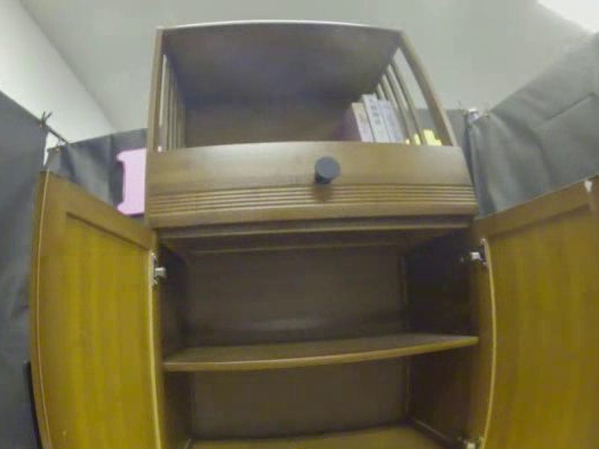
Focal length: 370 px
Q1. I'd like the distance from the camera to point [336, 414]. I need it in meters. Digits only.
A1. 0.841

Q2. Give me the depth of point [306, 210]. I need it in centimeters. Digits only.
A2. 61.7

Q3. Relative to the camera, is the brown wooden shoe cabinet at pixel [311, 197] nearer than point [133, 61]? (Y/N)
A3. Y

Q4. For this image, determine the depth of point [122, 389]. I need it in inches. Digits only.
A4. 16.2

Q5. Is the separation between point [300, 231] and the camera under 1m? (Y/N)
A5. Y

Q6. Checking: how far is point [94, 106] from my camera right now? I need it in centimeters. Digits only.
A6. 257.1

